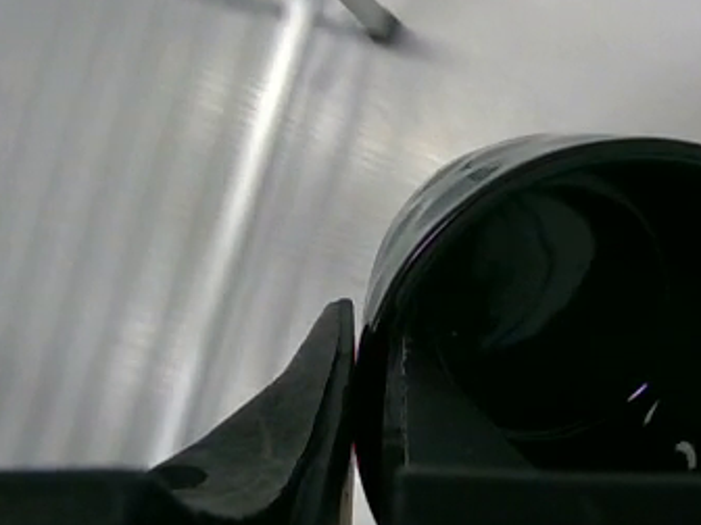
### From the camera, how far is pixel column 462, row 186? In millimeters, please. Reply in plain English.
I'd estimate 142 mm.

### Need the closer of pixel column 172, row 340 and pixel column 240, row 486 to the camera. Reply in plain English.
I'd say pixel column 240, row 486.

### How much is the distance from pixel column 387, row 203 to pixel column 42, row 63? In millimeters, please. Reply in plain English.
Roughly 197 mm in a straight line.

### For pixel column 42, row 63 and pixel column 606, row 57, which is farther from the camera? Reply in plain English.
Pixel column 42, row 63 sits farther back.

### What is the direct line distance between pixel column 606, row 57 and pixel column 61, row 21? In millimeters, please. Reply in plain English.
Best guess: 274 mm.

